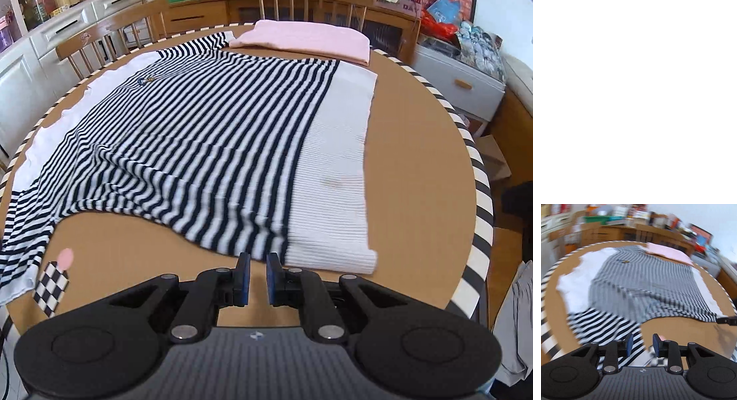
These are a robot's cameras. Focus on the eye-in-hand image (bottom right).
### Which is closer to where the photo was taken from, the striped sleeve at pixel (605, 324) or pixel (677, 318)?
striped sleeve at pixel (605, 324)

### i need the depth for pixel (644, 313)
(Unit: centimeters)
30.6

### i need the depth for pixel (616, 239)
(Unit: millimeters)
999

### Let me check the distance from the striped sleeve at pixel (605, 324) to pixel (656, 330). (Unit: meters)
0.128

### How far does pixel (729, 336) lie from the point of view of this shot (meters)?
0.305

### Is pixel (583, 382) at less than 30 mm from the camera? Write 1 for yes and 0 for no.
0

